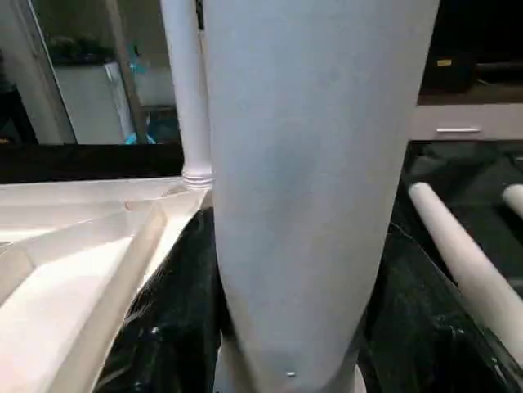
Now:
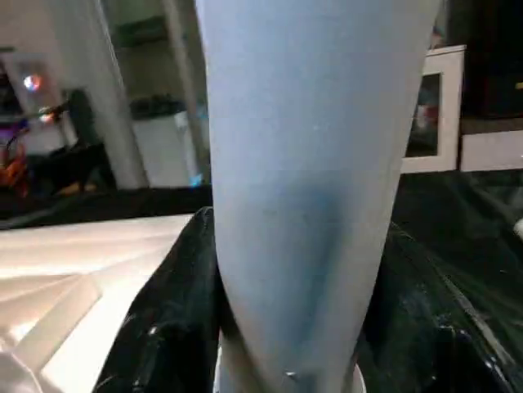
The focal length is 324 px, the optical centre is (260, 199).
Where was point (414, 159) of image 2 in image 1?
hidden
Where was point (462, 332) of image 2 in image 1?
on the gripper
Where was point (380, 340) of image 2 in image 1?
on the gripper
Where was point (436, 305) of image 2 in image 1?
on the gripper
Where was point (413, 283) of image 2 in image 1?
on the gripper
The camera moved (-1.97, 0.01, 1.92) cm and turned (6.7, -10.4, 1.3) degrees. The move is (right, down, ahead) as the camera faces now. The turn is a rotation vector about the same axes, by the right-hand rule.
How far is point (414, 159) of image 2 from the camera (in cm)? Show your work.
Match in image 1: hidden, so can't triangulate
Depth: about 118.1 cm
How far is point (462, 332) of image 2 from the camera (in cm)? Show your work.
Match in image 1: it moves with the camera, so can't triangulate
Depth: about 5.1 cm
